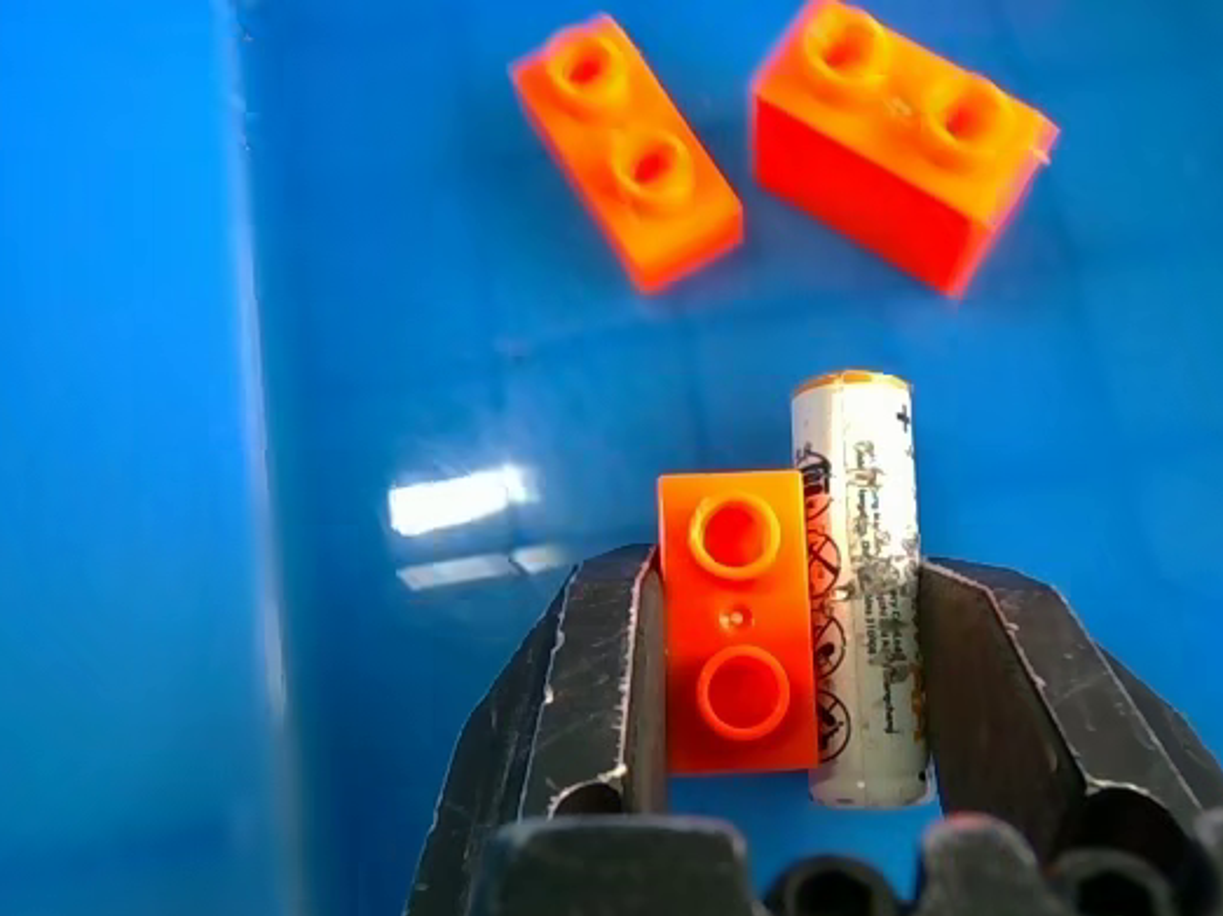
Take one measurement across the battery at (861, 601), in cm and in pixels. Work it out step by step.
Real size ≈ 5.1 cm
Opposite edges: (849, 370), (872, 806)
Apparent size = √((872 - 849)² + (806 - 370)²) = 437 px
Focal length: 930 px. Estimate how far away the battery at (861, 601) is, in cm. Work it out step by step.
Depth = focal length · real size / apparent size = 930 · 5.1 / 437 = 10.9 cm
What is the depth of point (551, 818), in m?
0.06
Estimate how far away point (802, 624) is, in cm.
10.3
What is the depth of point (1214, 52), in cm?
12.6
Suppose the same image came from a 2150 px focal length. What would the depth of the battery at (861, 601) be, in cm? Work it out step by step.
Depth = focal length · real size / apparent size = 2150 · 5.1 / 437 = 25.1 cm
